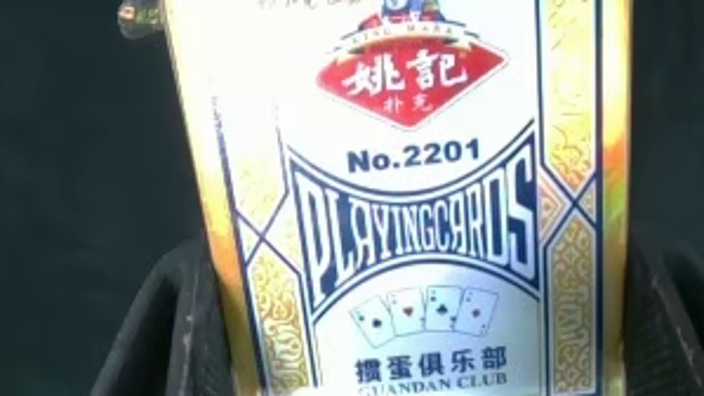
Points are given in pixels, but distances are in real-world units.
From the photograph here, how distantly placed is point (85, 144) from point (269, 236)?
8.7 cm

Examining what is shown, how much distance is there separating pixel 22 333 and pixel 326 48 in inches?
4.84

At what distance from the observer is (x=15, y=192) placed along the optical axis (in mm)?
182

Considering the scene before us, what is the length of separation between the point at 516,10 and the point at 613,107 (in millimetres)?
20

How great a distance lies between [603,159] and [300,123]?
4.5 cm

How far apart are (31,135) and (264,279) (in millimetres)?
94

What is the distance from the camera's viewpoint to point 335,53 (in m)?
0.109

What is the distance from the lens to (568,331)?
119mm

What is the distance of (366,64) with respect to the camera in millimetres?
109

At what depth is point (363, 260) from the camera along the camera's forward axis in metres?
0.116

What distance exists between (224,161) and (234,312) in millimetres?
24

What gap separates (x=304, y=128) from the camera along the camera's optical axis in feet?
0.364

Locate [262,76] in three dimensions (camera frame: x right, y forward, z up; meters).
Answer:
(-0.013, 0.109, 0.017)

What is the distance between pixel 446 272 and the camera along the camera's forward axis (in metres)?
0.116

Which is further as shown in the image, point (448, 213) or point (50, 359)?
point (50, 359)

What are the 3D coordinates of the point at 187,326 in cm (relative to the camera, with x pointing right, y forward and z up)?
(-2.2, 10.2, -1.7)

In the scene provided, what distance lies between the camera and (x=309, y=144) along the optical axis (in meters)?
0.112

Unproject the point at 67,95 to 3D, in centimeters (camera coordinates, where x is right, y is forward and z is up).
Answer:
(-6.6, 18.1, 2.4)

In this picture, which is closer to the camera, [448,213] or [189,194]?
[448,213]

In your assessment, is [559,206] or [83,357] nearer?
[559,206]

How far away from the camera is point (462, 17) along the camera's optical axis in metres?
0.108
